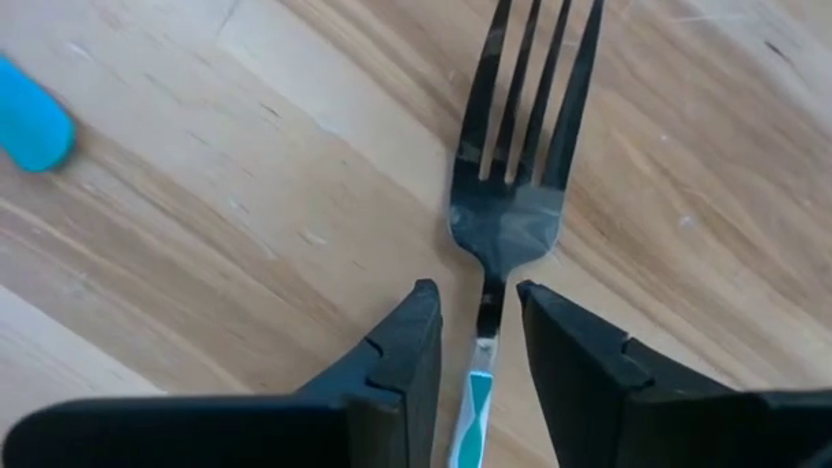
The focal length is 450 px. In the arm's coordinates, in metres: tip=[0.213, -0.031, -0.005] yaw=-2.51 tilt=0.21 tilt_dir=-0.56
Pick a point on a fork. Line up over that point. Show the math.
Fork: at (513, 181)
Spot straight below the gripper: (487, 297)
Gap right in the picture ≈ 0.006 m
Gap up in the picture ≈ 0.028 m
Picture right, in the arm's axes = (cos(yaw), sin(yaw)) = (cos(-2.51), sin(-2.51)) = (-0.807, -0.590)
Picture up, in the arm's axes = (-sin(yaw), cos(yaw)) = (0.590, -0.807)
Move = gap right × picture right + gap up × picture up = 0.006 × (-0.807, -0.590) + 0.028 × (0.590, -0.807) = (0.012, -0.026) m
Goal = tip + move = (0.213, -0.031) + (0.012, -0.026) = (0.225, -0.057) m
Distance to move = √(0.012² + (-0.026)²) = 0.029 m
Lined up already (within 0.02 m)? 0.029 ≥ 0.02, so no
